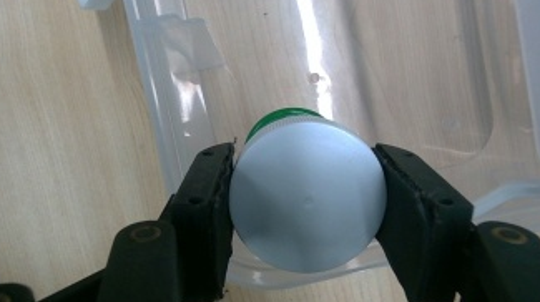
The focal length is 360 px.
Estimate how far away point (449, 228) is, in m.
0.071
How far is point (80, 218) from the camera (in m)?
0.225
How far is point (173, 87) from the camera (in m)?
0.222
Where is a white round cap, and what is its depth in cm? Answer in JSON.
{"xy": [308, 194], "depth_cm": 8.8}
